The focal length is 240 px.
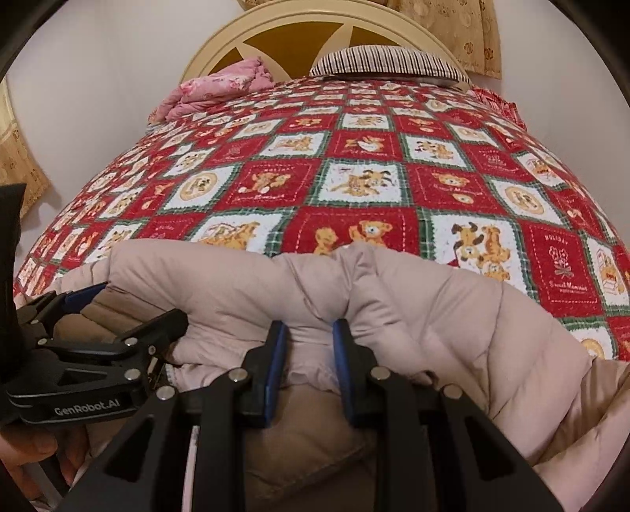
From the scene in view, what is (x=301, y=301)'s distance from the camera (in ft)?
0.374

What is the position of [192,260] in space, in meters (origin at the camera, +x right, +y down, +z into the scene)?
(-0.065, -0.005, 0.125)

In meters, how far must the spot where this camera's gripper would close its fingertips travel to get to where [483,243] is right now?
0.133

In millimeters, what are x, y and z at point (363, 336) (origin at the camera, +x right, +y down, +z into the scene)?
(24, 30, 104)

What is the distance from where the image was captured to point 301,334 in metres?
0.114

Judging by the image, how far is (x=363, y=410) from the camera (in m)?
0.063

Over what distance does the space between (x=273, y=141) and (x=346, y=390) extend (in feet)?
1.042

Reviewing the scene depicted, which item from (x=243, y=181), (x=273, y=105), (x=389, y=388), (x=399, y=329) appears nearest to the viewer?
(x=389, y=388)

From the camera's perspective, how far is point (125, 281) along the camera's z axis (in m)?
0.122

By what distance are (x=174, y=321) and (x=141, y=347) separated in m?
0.028

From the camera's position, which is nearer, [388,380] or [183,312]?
[388,380]

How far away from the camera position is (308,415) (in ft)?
0.268

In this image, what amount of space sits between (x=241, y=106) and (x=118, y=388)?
753mm

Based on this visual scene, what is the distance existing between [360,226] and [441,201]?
7.8 centimetres

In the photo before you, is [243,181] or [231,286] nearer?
[231,286]

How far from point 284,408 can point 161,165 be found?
1.439 ft

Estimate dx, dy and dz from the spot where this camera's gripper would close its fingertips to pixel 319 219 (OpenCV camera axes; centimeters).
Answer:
(0.7, -7.2, 4.1)

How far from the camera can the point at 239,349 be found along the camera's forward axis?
4.32 inches

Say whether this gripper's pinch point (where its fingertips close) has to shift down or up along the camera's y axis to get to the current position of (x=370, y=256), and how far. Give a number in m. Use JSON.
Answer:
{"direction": "up", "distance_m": 0.043}

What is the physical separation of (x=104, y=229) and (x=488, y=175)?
47.5cm

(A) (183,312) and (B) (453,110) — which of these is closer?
(A) (183,312)

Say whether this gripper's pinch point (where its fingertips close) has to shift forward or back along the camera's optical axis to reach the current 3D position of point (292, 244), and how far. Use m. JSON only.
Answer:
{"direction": "forward", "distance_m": 0.028}

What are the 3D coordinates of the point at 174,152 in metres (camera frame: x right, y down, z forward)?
(-0.265, -0.232, 0.382)

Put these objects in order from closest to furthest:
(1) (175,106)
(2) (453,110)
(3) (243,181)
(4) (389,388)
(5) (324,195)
(4) (389,388) → (5) (324,195) → (3) (243,181) → (2) (453,110) → (1) (175,106)

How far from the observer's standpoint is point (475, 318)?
3.57 inches

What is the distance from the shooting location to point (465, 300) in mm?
97

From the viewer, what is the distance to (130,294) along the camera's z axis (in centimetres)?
12.2
